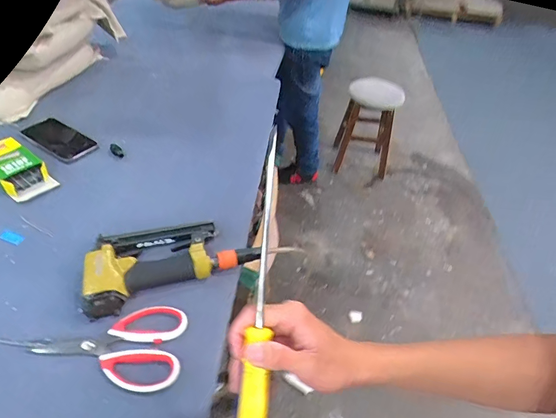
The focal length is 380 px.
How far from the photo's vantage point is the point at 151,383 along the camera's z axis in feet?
1.464

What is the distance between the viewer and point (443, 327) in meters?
1.401

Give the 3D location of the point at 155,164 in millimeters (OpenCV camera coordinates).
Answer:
(-251, -92, 776)

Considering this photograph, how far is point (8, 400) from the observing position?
0.423 metres

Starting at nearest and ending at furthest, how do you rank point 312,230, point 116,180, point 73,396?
point 73,396
point 116,180
point 312,230

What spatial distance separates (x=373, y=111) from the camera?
2044mm

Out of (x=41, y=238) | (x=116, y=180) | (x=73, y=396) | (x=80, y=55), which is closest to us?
(x=73, y=396)

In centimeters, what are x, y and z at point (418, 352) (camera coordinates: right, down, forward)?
(13.9, 14.2, 37.4)

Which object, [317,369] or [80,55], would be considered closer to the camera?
[317,369]

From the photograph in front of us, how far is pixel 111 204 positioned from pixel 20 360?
0.314 meters

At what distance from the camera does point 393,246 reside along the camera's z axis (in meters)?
1.611

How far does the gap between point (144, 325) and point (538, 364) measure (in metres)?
0.446

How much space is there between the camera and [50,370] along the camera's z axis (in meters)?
0.448

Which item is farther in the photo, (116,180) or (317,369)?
(116,180)

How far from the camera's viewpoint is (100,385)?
0.442 metres

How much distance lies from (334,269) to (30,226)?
1121 mm

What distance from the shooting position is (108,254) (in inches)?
21.35

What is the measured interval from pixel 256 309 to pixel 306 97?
4.723ft

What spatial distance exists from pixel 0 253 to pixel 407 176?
201.5 cm

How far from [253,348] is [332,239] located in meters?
1.437

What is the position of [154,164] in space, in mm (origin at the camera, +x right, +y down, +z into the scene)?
(-253, -92, 775)

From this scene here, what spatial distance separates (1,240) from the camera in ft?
1.924

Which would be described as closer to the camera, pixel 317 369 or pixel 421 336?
pixel 317 369
